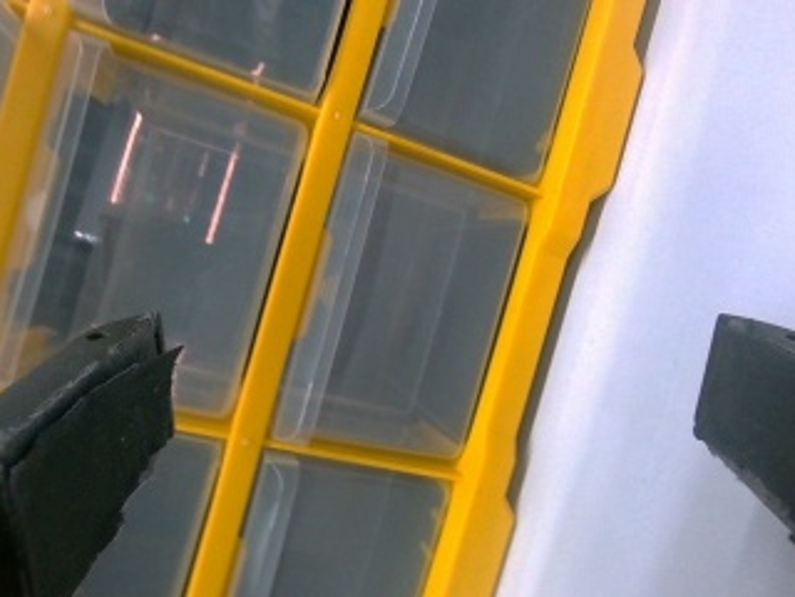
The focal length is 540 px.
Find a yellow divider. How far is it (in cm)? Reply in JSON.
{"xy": [607, 75], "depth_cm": 21.2}
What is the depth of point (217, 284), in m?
0.194
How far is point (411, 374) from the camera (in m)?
0.218
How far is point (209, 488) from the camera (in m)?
0.198
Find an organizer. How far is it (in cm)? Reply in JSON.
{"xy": [391, 351], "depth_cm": 21.4}
